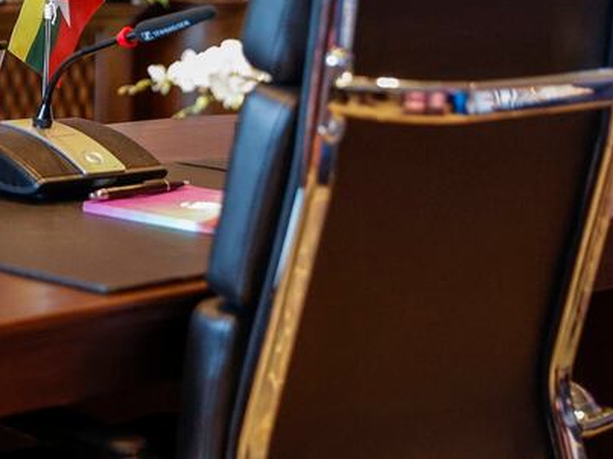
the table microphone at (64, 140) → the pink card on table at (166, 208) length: 0.18 m.
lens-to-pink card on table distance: 2.49 m.
